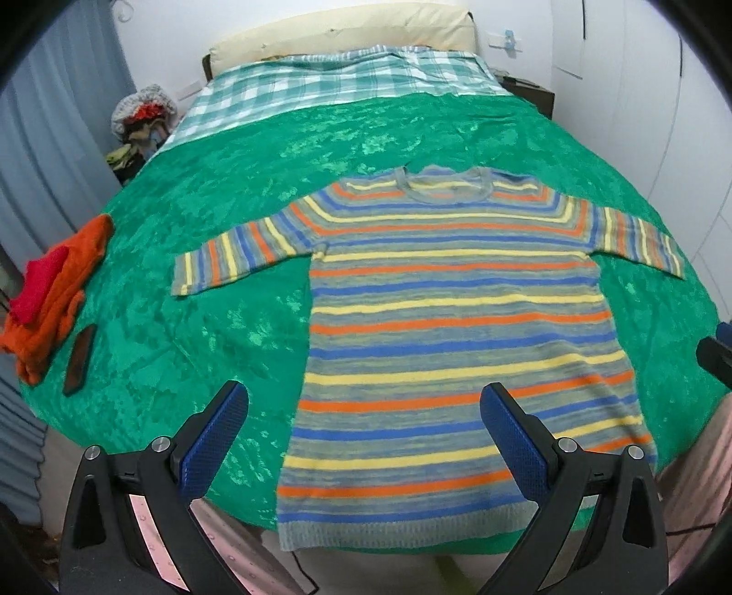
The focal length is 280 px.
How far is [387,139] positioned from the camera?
1.939 ft

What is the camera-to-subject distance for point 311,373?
0.882 feet

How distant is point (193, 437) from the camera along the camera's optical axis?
70 millimetres

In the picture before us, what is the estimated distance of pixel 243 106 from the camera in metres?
1.131

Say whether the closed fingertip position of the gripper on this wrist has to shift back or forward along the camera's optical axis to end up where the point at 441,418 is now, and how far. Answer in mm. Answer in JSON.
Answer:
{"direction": "forward", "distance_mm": 99}

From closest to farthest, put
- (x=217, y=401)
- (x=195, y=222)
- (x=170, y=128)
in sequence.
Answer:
(x=217, y=401)
(x=195, y=222)
(x=170, y=128)

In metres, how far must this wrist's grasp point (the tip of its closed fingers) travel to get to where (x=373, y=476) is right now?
0.135

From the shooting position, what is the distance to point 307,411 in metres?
0.246

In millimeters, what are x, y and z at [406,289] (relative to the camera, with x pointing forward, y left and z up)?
(319, -50, 17)

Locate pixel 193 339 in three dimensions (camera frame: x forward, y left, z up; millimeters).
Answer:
(319, 221, -47)

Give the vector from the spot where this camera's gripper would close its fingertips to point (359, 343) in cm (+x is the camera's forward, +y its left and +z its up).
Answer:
(15.4, 0.3, -0.6)

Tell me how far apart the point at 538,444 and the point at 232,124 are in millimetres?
1485

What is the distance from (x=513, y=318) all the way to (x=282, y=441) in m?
0.267

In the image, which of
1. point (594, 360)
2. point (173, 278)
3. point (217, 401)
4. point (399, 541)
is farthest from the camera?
point (173, 278)

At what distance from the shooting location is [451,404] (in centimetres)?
23.5

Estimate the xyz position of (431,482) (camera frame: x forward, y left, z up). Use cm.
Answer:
(19.6, -5.7, -14.9)

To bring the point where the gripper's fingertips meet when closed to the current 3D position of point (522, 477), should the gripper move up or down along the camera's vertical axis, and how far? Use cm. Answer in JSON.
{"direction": "down", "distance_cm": 2.2}

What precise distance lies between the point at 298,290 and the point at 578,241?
1.354 feet

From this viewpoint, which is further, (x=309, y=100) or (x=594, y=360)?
(x=309, y=100)

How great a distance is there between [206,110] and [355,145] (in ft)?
4.360

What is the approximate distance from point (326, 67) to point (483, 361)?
5.396ft

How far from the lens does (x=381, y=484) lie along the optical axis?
201 millimetres

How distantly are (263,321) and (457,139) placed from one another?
22.75 inches

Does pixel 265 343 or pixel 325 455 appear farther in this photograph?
pixel 265 343

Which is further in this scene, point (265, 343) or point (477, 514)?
point (265, 343)

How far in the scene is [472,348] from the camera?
0.868 feet

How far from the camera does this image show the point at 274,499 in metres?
0.200
